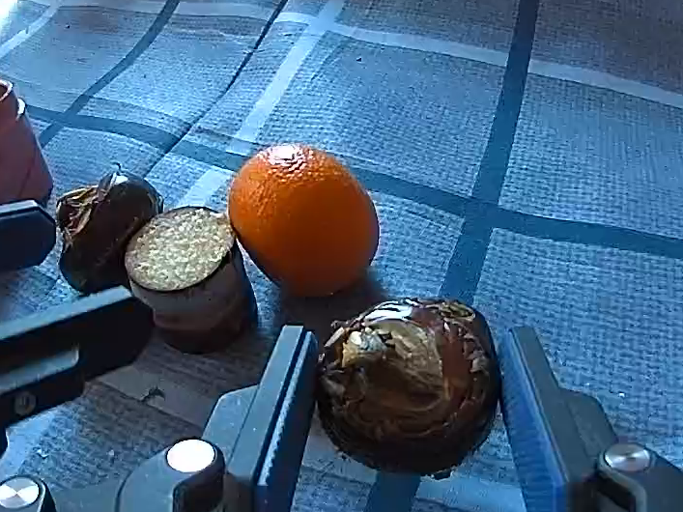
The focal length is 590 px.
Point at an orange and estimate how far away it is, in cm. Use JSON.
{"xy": [301, 214], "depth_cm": 16.3}
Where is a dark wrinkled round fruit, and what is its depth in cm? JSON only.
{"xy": [404, 376], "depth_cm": 11.0}
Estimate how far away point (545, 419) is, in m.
0.088
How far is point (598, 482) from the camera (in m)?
0.074
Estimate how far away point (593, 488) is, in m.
0.073
